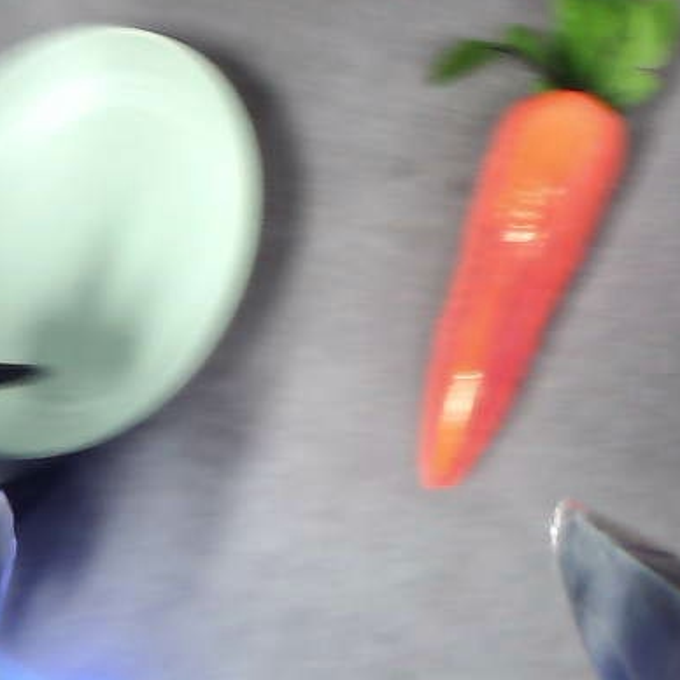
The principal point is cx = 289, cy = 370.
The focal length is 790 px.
Can you work out the 3D position of the carrot relative to the camera? Please use x right, y down, z forward and give the numbers in inches. (3.4, -2.7, 10.3)
